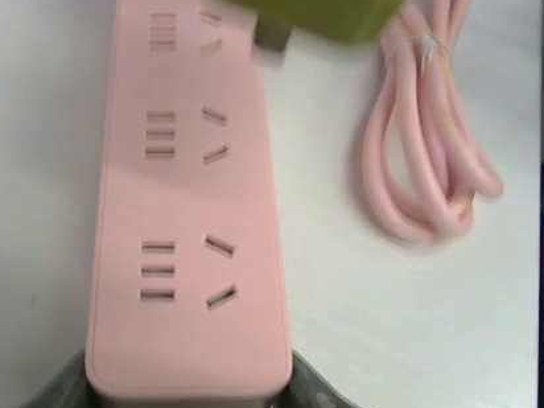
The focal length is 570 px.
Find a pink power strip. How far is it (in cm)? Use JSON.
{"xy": [188, 354], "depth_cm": 11.7}
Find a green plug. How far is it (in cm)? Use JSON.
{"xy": [340, 5], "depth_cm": 6.3}
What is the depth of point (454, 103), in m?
0.21
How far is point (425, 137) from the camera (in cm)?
20.0
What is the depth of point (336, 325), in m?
0.18
